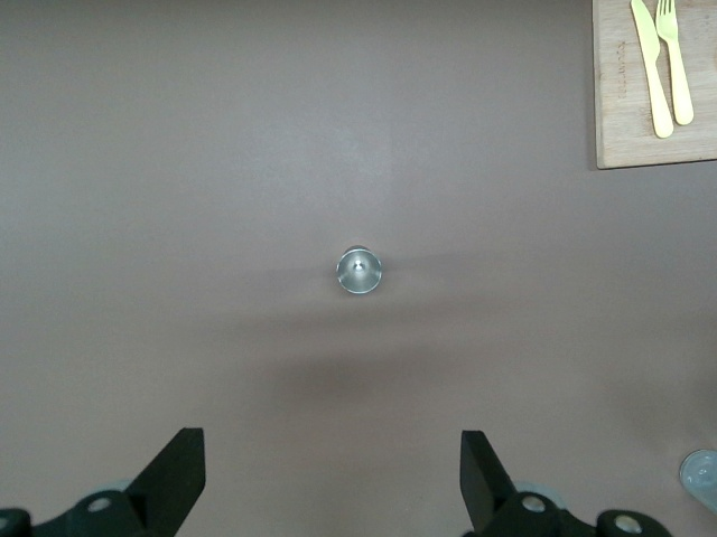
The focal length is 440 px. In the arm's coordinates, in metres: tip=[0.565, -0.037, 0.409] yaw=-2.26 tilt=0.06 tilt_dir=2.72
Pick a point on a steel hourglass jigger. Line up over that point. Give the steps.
Steel hourglass jigger: at (359, 271)
Where the gripper would land: (349, 276)
Offset right in the picture ≈ 0.012 m
Offset up in the picture ≈ 0.006 m
Picture right, in the arm's axes = (cos(yaw), sin(yaw)) = (cos(-2.26), sin(-2.26)) = (-0.636, -0.772)
Picture up, in the arm's axes = (-sin(yaw), cos(yaw)) = (0.772, -0.636)
Move = offset right * picture right + offset up * picture up = 0.012 * (-0.636, -0.772) + 0.006 * (0.772, -0.636) = (-0.003, -0.013) m
Goal = tip + move = (0.565, -0.037) + (-0.003, -0.013) = (0.562, -0.050) m
Length of the move = sqrt((-0.003)^2 + (-0.013)^2) = 0.013 m
Lined up to begin with (within 0.02 m)? 0.013 < 0.02, so yes
